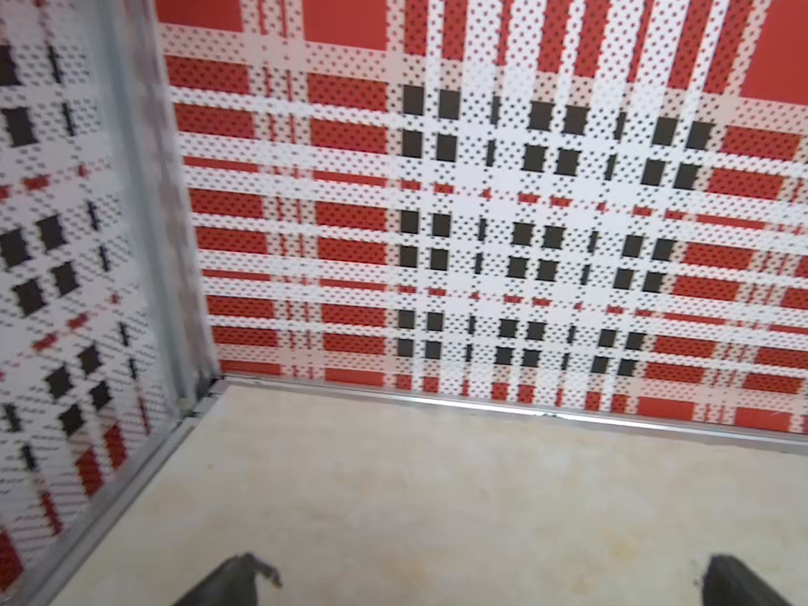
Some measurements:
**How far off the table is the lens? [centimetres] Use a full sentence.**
The lens's height over the table is 29.8 cm.

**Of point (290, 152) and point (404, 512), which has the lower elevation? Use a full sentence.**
The one that's lower is point (404, 512).

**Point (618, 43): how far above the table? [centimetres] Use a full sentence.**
Measured up from the table, point (618, 43) is at 33.4 cm.

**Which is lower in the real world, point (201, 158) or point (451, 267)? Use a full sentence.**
The one that's lower is point (451, 267).

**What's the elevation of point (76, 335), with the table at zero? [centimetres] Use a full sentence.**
Relative to the table, the height of point (76, 335) is 10.6 cm.

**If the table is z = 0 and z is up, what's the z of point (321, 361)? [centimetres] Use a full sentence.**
Relative to the table, the height of point (321, 361) is 2.4 cm.

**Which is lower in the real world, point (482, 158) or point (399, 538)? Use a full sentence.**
The one that's lower is point (399, 538).

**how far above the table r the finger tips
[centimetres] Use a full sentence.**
The fingertips are 21.2 cm off the table.

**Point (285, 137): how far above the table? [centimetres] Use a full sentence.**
Measured up from the table, point (285, 137) is at 24.6 cm.

